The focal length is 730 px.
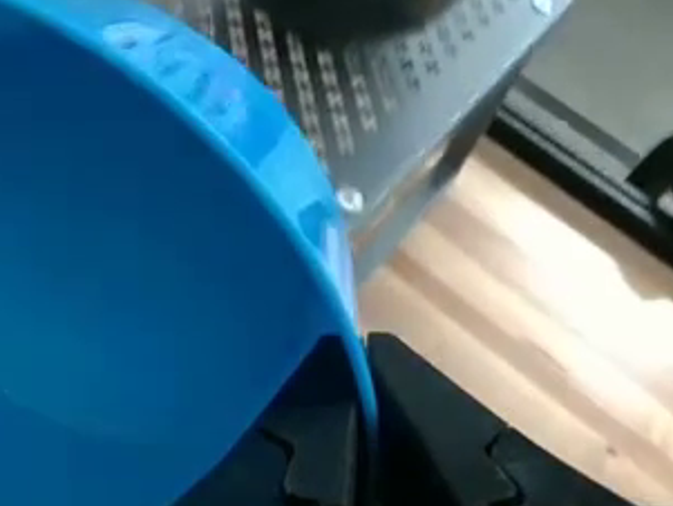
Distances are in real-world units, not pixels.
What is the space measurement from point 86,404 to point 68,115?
0.199 ft

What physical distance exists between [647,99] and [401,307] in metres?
1.962

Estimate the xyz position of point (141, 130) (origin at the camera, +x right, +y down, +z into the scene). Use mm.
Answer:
(-34, -21, 122)

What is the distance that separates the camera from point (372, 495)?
0.087 meters

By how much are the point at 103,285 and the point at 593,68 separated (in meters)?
2.206

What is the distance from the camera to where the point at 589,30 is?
2.247 metres

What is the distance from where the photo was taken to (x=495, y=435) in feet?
0.239

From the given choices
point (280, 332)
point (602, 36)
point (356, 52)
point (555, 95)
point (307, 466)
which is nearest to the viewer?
point (307, 466)

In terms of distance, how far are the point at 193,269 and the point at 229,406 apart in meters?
0.028

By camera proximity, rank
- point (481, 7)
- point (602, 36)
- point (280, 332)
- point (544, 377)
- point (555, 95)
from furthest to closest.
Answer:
point (602, 36), point (555, 95), point (544, 377), point (481, 7), point (280, 332)

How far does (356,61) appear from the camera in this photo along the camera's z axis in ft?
0.972

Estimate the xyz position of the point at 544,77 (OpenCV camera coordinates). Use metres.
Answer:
(0.575, -0.488, 2.039)

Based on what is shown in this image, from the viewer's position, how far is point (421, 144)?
0.908ft

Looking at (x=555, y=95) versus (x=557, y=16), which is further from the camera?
(x=555, y=95)

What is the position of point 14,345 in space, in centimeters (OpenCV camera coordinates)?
(-6.6, 1.9, 14.4)

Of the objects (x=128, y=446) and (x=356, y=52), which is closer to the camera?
(x=128, y=446)

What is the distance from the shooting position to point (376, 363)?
9.3 centimetres

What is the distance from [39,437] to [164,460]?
0.088 feet

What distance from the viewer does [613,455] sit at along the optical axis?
38.3 centimetres

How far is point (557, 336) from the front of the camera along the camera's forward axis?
1.372 ft

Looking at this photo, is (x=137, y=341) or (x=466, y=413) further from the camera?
(x=137, y=341)

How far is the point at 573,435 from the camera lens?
383 millimetres

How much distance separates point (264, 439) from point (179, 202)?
2.66 inches
